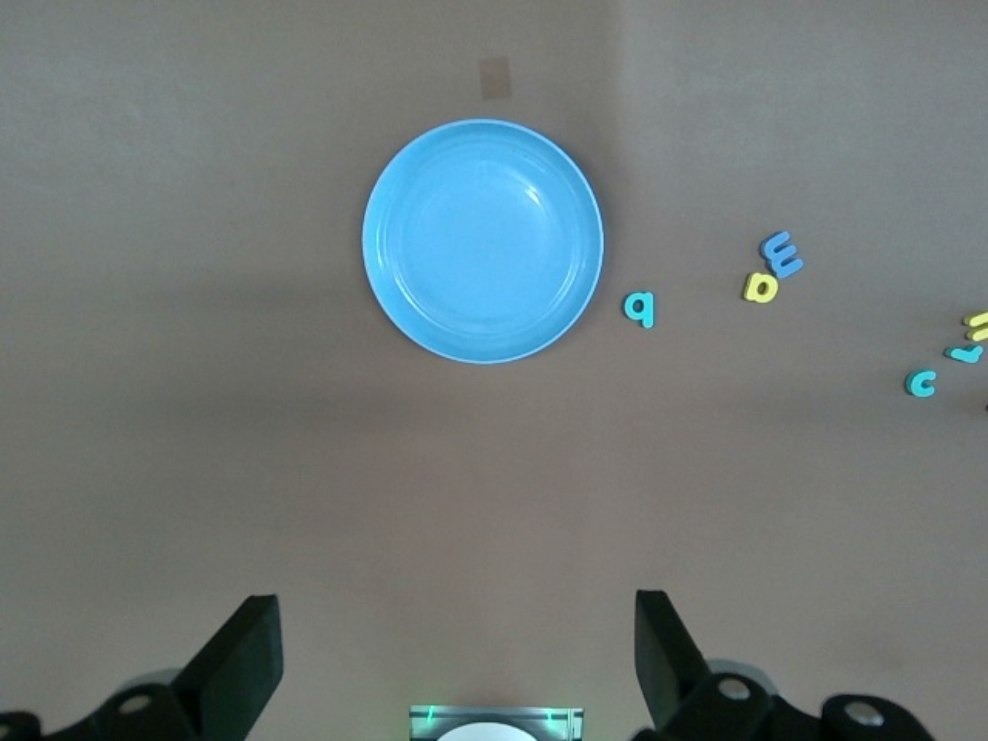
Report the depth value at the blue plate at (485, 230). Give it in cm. about 50.6 centimeters
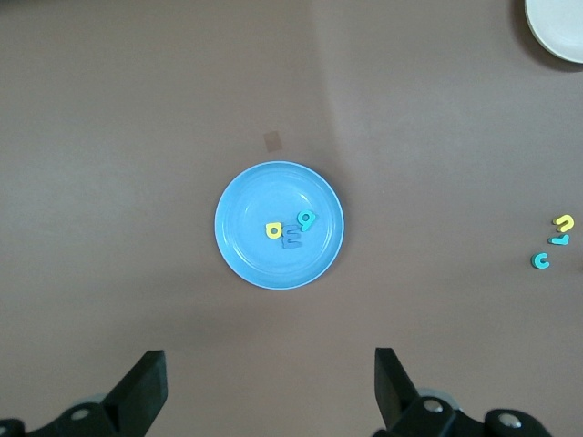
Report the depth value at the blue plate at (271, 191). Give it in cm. about 55.6 centimeters
